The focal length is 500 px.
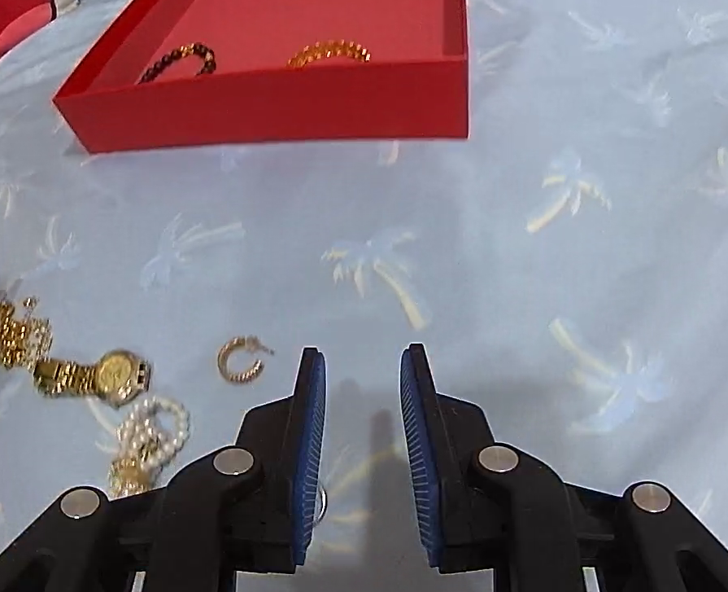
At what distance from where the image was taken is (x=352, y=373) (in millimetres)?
174

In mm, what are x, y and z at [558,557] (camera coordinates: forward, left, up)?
(59, -27, -37)

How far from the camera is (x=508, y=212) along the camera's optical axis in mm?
208

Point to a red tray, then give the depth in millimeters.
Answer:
[276, 113], 240 millimeters

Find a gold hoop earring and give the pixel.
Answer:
[240, 359]

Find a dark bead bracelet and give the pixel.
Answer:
[183, 60]

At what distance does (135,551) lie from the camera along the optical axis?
6.8 centimetres

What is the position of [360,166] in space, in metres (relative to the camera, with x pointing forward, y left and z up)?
(0.238, 0.002, 0.062)

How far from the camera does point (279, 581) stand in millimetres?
134

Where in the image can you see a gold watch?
(102,374)

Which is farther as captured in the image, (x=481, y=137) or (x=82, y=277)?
(x=481, y=137)

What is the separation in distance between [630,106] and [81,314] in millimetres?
305

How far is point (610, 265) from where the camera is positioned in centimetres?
18.4

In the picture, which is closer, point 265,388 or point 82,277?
point 265,388

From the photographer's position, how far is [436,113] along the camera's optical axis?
227 millimetres

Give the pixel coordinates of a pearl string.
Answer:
(154, 431)

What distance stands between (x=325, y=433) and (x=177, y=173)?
172 millimetres

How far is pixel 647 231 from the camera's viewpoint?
19.0cm

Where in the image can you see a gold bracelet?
(329, 52)

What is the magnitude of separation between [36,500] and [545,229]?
9.20 inches

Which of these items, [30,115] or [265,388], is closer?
[265,388]

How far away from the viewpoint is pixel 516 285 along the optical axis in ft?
0.612

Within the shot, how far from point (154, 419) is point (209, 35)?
301mm
